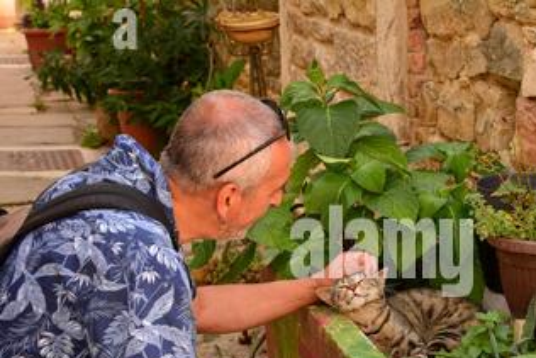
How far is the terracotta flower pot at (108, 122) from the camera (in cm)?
811.7
